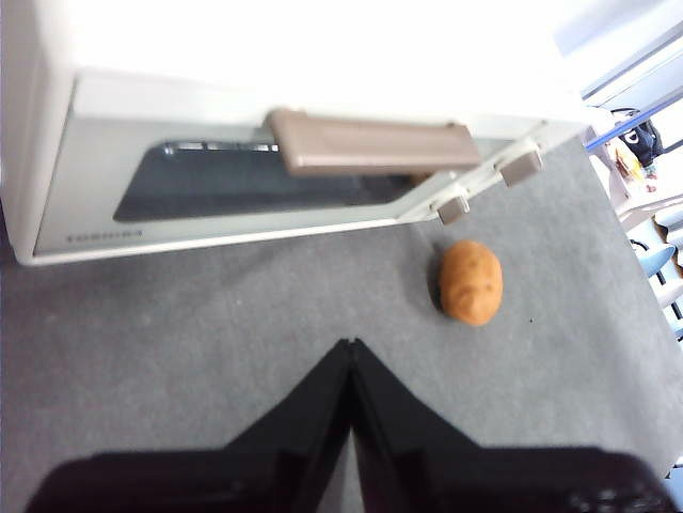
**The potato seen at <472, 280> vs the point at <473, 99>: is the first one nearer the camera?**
No.

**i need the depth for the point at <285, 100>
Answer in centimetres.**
~20.1 cm.

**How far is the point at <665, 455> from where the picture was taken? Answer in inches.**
~25.5 in.

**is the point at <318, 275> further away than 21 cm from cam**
Yes.

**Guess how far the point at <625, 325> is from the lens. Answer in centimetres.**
~71.3 cm.

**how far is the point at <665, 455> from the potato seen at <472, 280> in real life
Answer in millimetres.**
~431 mm.

